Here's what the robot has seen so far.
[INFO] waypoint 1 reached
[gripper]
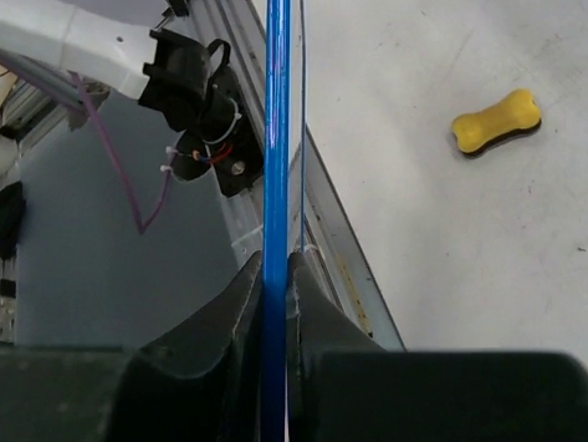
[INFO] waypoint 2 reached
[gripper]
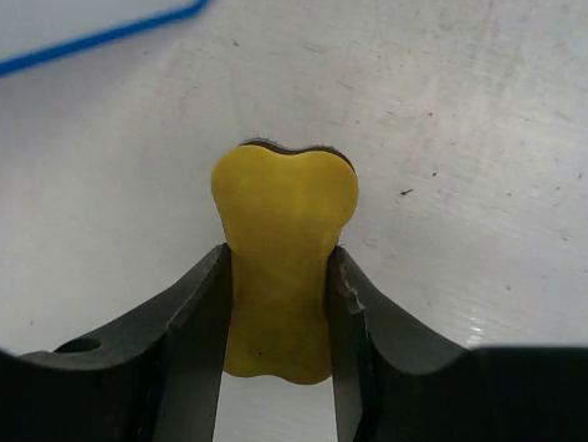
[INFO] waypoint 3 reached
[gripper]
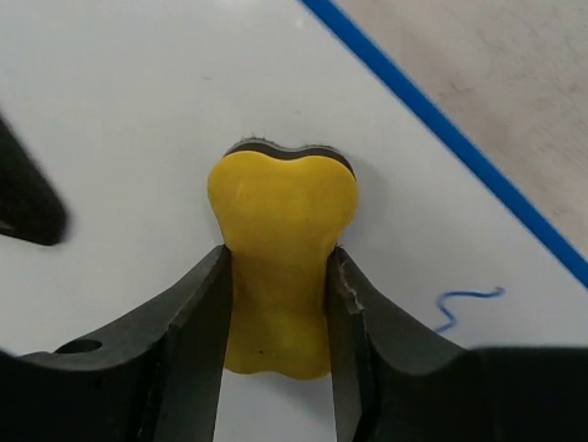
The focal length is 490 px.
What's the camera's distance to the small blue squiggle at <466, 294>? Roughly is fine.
6 inches
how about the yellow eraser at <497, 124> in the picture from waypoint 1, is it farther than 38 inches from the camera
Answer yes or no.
No
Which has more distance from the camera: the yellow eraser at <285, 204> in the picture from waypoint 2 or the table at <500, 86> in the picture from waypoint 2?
The table
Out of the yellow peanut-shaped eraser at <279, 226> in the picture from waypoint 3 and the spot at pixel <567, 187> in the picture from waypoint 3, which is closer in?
The yellow peanut-shaped eraser at <279, 226> in the picture from waypoint 3
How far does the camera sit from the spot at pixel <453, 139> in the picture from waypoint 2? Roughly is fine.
9 inches
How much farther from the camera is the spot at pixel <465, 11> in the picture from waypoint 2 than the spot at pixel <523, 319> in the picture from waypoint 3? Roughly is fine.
2 inches
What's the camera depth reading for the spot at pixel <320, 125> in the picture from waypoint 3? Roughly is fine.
6 inches
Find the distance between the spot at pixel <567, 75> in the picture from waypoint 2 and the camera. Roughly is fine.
8 inches
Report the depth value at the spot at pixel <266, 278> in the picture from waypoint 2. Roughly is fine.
5 inches
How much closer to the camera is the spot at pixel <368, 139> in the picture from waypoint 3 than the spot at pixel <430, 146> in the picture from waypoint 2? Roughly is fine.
3 inches
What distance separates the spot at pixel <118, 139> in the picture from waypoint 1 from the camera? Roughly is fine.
31 inches
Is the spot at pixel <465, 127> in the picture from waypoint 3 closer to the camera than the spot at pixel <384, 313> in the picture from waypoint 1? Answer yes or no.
Yes
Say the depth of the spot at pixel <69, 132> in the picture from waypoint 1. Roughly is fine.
35 inches
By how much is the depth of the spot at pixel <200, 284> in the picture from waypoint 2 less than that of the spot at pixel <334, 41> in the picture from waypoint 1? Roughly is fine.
19 inches
